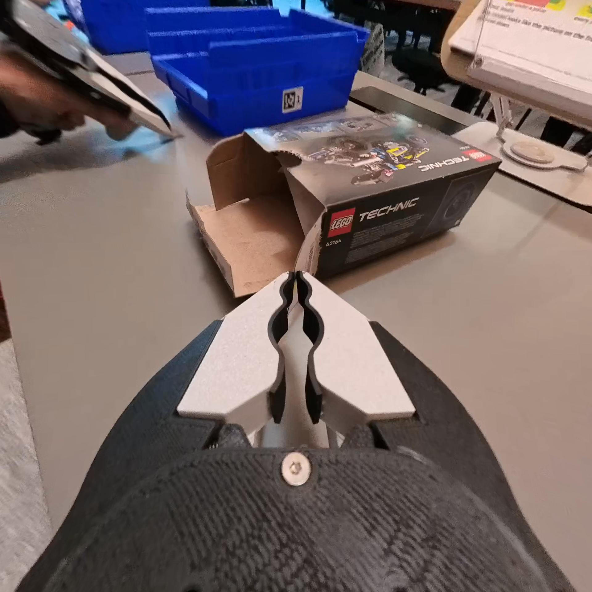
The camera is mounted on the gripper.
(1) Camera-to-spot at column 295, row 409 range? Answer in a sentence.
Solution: That's 17 centimeters.
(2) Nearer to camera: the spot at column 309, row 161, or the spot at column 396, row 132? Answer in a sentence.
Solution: It looks like the spot at column 309, row 161 is nearer.
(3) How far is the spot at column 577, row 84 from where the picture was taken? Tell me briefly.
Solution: Roughly 26 centimeters.
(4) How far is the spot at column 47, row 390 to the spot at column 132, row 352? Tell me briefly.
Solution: About 5 centimeters apart.
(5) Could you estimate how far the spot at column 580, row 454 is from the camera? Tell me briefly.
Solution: Maybe 16 centimeters.
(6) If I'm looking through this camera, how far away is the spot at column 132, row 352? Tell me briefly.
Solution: Around 18 centimeters.
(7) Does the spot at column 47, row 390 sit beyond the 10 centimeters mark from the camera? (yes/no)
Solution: yes
